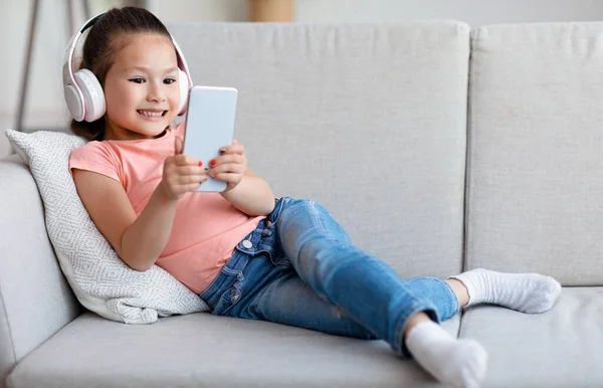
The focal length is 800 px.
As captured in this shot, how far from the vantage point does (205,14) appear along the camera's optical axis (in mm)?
3490

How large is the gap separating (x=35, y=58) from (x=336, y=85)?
0.96 meters

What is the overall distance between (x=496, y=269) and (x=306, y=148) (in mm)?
494

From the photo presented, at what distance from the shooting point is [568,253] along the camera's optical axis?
1.72m

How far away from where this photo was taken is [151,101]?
1.57 m

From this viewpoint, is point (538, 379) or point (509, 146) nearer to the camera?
point (538, 379)

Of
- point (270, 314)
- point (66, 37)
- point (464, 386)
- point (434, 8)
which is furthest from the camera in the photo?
point (434, 8)

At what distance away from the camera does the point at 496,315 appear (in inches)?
58.9

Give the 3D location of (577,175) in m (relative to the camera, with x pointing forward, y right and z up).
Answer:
(1.72, 0.60, 0.04)

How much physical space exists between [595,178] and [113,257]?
3.36 feet

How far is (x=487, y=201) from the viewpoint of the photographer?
5.73ft

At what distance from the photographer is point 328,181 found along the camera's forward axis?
1.77 metres

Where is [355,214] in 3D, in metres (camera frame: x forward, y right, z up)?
(1.75, 0.12, -0.05)

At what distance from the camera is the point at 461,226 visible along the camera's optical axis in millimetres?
1767

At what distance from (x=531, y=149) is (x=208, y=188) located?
77 centimetres

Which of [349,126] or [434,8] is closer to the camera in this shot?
[349,126]

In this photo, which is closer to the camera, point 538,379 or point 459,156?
point 538,379

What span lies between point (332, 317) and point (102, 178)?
51 cm

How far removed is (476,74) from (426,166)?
24cm

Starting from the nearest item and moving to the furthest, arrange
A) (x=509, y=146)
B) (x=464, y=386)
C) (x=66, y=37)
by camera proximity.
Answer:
(x=464, y=386)
(x=509, y=146)
(x=66, y=37)

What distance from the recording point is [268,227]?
5.17ft

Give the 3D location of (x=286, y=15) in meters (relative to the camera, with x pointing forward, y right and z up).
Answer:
(3.56, -0.06, 0.79)

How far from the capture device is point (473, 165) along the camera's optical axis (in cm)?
177
